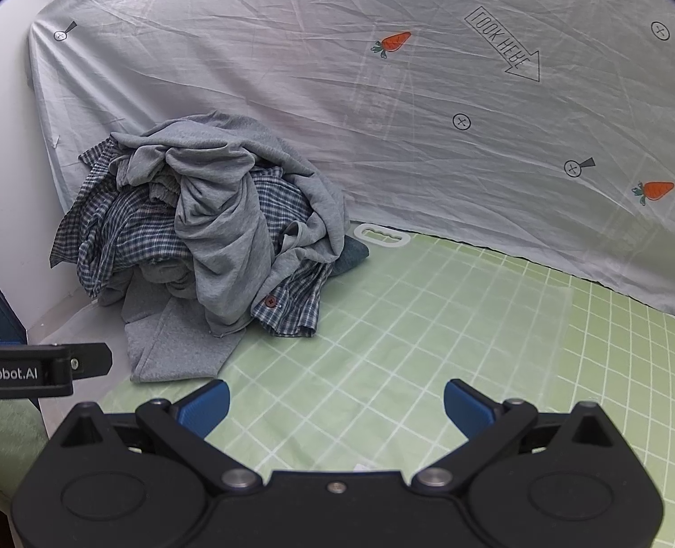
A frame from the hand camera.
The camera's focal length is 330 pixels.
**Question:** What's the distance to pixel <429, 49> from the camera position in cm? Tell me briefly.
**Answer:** I'd say 42.6 cm.

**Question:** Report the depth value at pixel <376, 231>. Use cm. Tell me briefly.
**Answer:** Somewhere near 56.4 cm.

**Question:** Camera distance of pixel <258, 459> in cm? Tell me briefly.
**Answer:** It's 26.1 cm away.

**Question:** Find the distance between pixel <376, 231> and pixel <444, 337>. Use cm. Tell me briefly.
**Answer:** My estimate is 25.4 cm.

